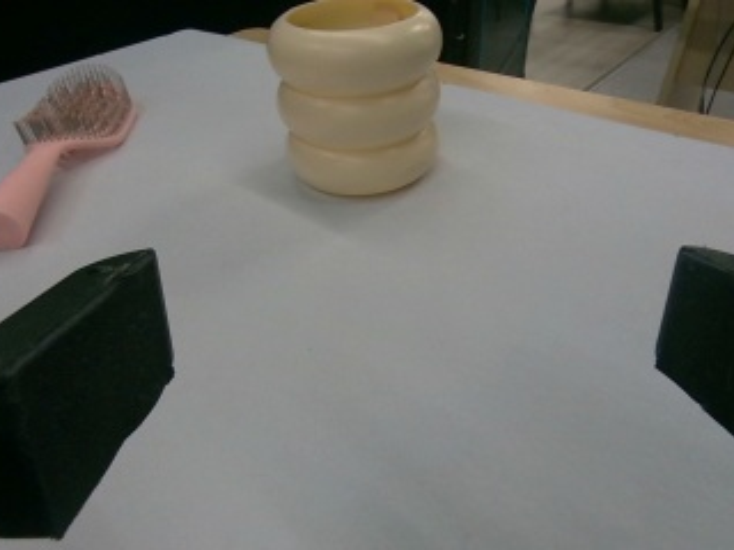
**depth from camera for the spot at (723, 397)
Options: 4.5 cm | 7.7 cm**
7.7 cm

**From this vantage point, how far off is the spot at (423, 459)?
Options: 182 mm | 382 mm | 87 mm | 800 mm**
182 mm

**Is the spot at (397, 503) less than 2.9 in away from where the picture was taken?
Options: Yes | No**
No

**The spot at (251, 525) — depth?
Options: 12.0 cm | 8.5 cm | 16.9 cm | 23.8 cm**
16.9 cm

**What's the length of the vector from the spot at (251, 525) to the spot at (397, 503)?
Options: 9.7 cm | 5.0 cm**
5.0 cm

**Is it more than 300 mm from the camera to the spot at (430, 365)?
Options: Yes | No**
No

